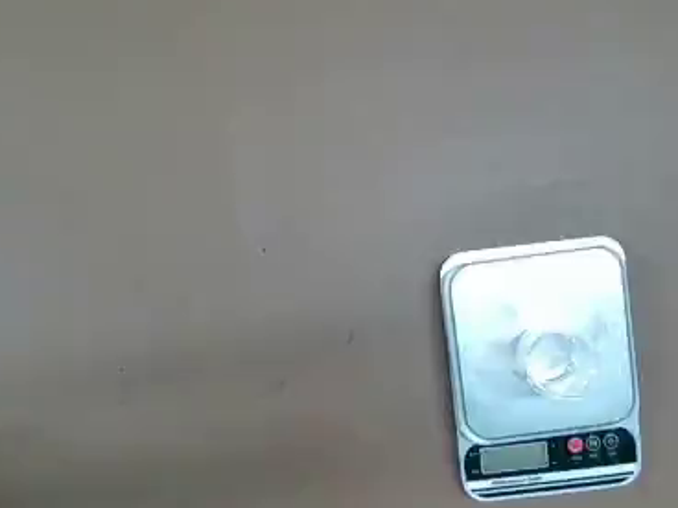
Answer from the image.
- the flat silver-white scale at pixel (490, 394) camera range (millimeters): 550
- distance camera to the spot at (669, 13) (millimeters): 570
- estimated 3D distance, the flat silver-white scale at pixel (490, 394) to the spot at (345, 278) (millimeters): 150
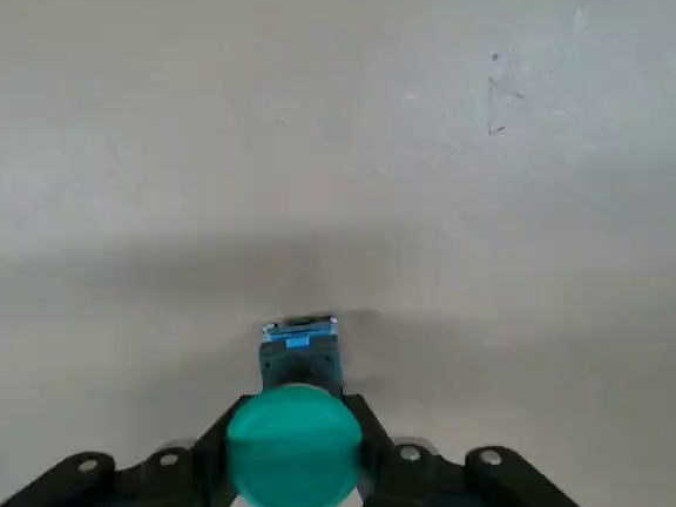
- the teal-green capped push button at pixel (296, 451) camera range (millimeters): 123
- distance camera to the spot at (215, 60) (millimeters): 188
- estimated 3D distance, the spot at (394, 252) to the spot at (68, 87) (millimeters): 158
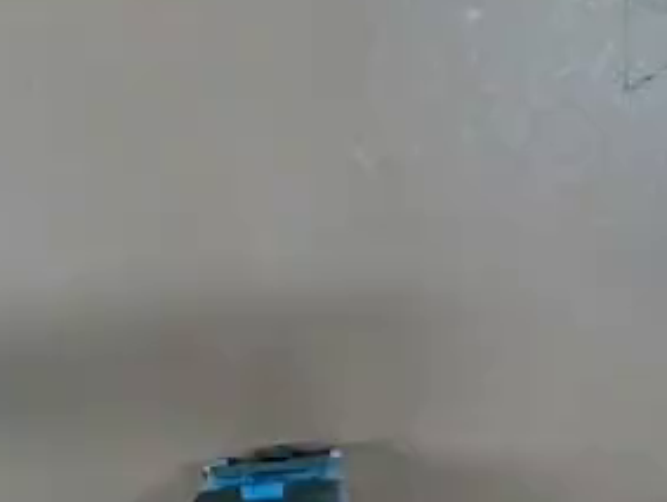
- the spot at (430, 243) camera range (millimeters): 202
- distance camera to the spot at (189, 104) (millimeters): 203
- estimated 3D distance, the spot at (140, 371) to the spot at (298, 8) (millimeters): 88
